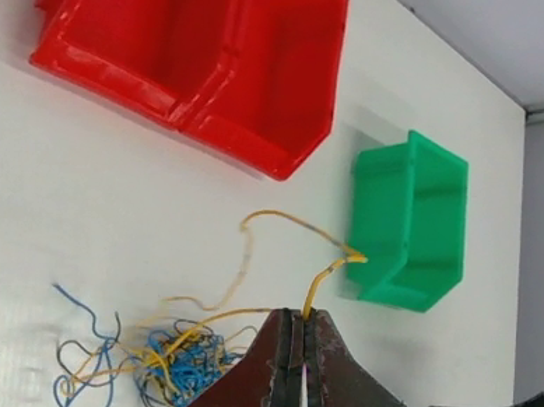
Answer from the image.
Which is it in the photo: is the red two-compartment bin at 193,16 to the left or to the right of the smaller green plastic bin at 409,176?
left

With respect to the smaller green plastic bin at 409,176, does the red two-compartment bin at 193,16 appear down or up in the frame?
up

